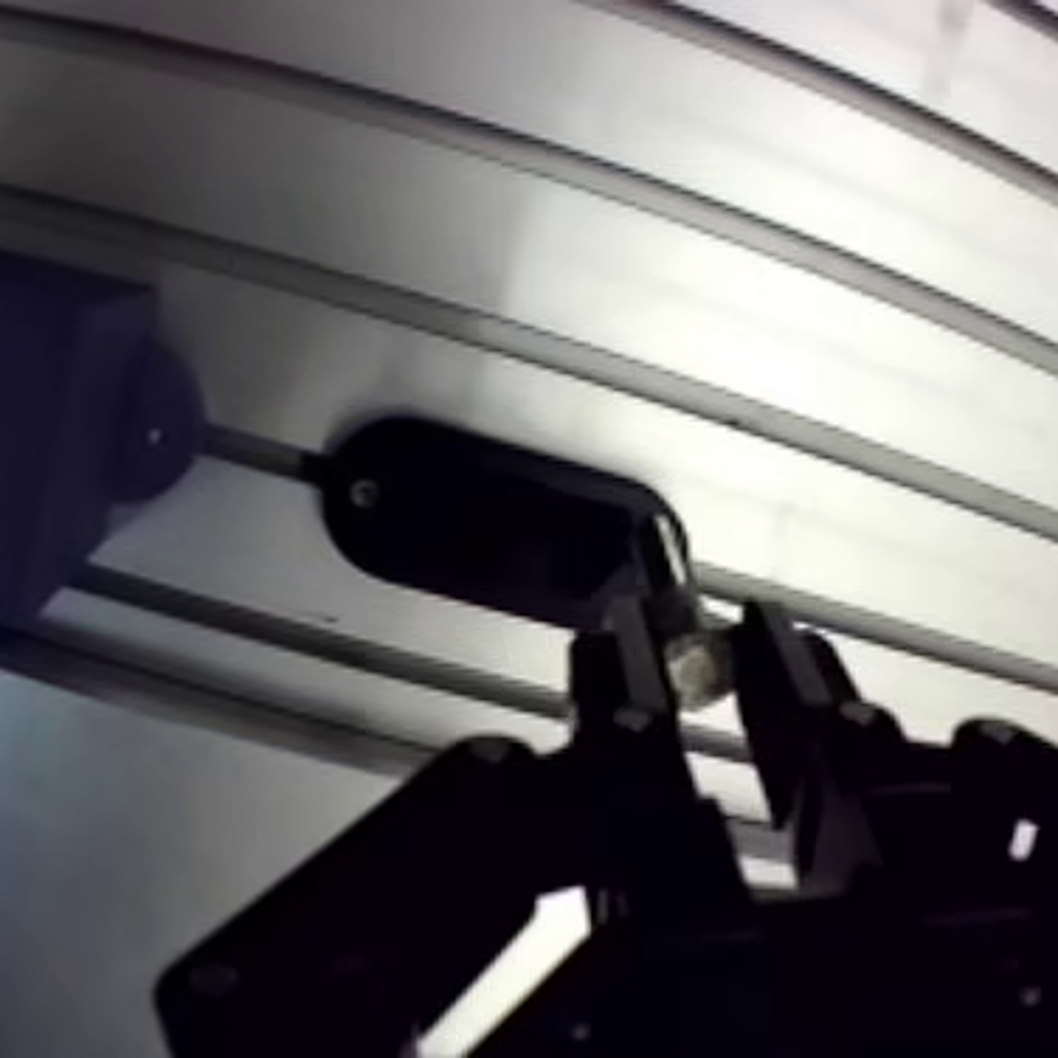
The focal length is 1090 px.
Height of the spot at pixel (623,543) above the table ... 1.8 cm
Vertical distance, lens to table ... 29.2 cm
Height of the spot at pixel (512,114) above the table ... 0.0 cm
